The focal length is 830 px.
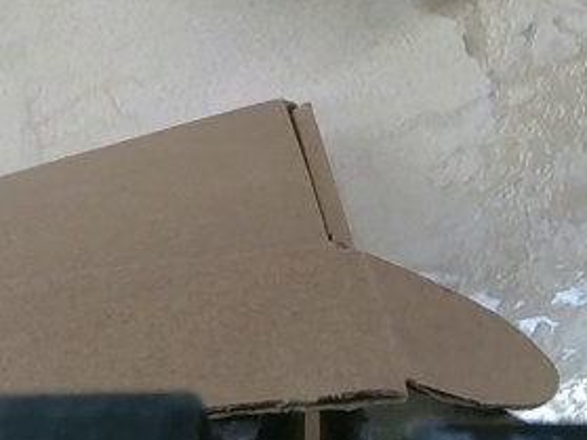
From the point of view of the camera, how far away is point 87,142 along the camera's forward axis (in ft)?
0.869

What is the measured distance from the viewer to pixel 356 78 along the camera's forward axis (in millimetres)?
254

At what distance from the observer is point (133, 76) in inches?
10.66

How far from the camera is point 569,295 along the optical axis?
215 mm

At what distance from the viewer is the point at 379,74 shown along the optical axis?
25.3 centimetres

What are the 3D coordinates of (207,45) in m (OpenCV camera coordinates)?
(-0.028, -0.058, 0.270)

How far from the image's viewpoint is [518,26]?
0.251m

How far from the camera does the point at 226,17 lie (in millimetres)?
273

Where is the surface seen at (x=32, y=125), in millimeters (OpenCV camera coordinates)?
(-85, -31, 270)

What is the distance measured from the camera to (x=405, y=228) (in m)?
0.232

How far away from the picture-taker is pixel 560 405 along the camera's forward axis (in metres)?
0.205

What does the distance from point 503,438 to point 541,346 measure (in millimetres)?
188

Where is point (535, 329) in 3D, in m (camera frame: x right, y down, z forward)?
(0.062, 0.028, 0.213)

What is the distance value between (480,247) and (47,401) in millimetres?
199

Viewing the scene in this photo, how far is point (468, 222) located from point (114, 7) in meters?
0.144

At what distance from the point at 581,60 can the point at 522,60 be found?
0.057ft
